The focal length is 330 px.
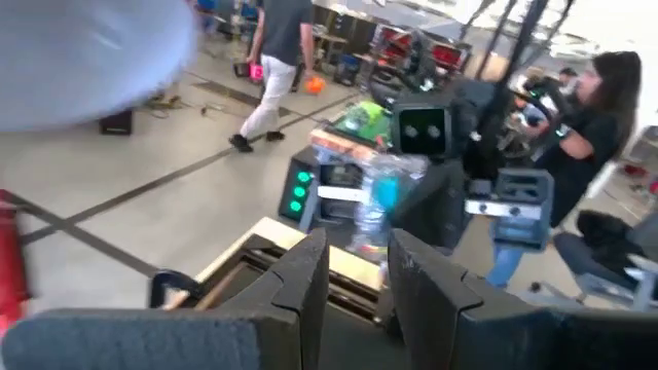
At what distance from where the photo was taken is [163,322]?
0.034 meters

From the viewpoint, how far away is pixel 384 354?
1.959 ft

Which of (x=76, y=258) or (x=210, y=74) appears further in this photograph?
(x=210, y=74)

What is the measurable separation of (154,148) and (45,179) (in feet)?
2.891

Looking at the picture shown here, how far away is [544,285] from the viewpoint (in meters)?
2.423

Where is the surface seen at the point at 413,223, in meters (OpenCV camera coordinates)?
(0.052, 0.023, 0.211)

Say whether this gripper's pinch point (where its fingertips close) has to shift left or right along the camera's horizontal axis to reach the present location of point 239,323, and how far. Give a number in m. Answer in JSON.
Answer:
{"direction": "left", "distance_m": 0.020}

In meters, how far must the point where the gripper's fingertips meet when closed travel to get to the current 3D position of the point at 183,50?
0.151

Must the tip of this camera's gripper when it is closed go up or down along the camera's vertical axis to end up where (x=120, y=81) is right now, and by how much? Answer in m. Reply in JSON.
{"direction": "up", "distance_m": 0.079}

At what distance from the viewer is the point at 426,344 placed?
0.243ft

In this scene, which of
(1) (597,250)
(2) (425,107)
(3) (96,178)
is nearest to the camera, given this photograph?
(2) (425,107)

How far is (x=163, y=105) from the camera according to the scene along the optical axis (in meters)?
3.902

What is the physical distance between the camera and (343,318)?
25.45 inches

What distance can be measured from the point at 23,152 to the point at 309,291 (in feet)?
10.373

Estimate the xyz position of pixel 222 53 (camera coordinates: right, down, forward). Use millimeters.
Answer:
(-1955, -2408, 5966)

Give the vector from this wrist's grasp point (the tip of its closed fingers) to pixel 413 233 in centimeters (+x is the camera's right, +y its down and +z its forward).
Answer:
(4.3, 1.0, 10.3)

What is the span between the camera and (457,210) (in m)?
0.233

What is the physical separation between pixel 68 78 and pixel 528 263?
327.1 cm

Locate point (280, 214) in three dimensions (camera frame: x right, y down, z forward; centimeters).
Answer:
(-38.1, 20.0, 249.5)

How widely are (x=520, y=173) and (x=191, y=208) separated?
7.727 feet

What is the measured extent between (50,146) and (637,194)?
23.566 feet

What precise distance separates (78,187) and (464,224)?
2620 millimetres

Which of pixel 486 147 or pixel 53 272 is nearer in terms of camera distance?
pixel 486 147

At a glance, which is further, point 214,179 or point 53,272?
point 214,179

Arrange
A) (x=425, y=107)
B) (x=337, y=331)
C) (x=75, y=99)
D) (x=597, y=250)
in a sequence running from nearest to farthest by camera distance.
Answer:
(x=75, y=99) → (x=425, y=107) → (x=337, y=331) → (x=597, y=250)

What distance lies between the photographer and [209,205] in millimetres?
2404

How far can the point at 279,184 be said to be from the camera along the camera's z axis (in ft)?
9.767
